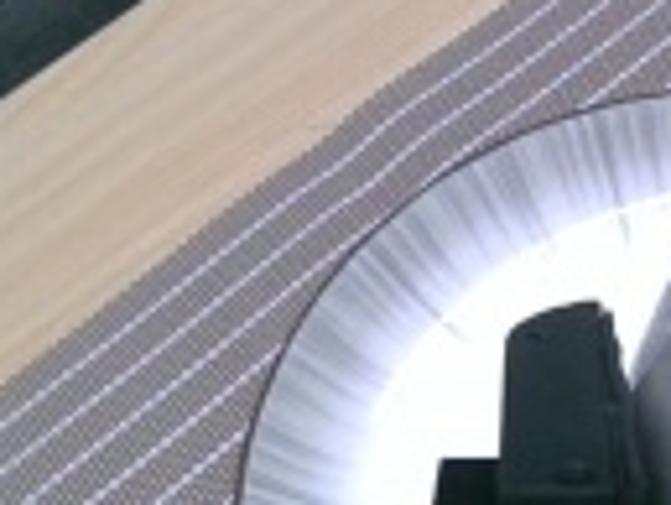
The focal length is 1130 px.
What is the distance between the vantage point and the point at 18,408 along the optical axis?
30.9 cm

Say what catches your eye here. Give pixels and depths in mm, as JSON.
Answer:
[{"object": "placemat", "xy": [49, 481], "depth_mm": 291}, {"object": "brushed look", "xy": [470, 273], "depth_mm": 263}]

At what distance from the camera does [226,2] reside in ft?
1.261

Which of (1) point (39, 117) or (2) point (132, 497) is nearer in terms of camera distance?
(2) point (132, 497)

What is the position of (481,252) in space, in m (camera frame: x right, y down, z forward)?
(0.034, 0.000, 0.263)

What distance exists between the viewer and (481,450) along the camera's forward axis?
0.242m

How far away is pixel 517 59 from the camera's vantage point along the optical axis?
1.062 ft

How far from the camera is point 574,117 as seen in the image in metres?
0.258

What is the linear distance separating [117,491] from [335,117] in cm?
12.2

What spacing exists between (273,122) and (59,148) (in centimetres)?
7.0

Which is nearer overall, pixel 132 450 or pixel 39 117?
pixel 132 450

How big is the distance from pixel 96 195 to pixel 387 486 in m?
0.149

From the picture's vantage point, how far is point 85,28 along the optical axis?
1.553 m

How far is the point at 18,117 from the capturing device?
383 mm

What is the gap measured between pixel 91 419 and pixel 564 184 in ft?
0.435

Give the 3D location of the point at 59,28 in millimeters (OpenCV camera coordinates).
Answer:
(-339, -281, 1565)

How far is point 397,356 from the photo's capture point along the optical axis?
10.08 inches
